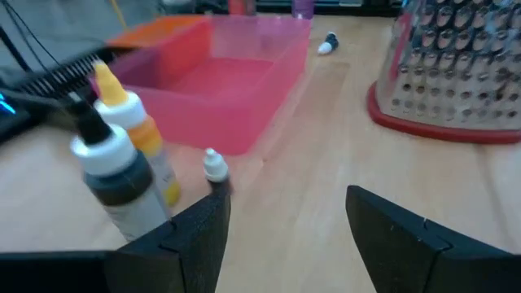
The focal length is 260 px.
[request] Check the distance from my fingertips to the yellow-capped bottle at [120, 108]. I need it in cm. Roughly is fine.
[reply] about 12 cm
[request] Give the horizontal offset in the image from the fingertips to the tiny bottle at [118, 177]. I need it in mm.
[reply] left: 89 mm
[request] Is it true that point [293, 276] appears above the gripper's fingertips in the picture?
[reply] no
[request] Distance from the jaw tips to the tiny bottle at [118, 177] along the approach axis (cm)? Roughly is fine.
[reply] about 3 cm
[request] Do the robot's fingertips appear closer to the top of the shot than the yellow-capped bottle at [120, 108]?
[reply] no
